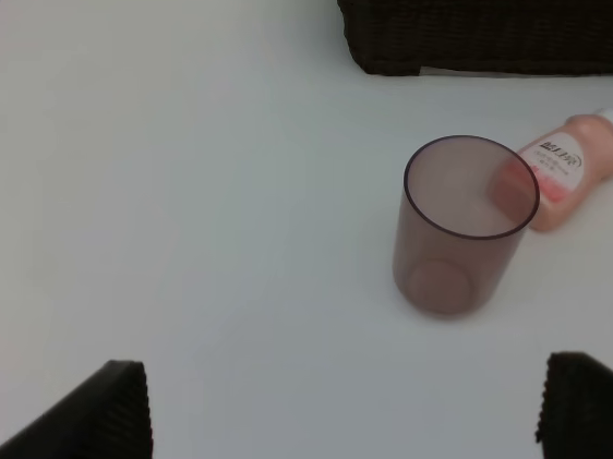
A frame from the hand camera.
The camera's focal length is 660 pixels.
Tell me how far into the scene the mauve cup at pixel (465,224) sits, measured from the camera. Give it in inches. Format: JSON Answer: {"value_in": 15.1}
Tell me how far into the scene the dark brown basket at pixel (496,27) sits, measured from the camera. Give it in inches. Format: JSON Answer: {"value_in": 18.9}
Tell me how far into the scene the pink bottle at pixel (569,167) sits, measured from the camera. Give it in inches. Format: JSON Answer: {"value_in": 16.6}
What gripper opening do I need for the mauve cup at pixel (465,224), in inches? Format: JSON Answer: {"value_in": 2.5}
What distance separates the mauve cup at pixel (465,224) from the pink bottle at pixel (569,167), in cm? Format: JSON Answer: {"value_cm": 9.1}
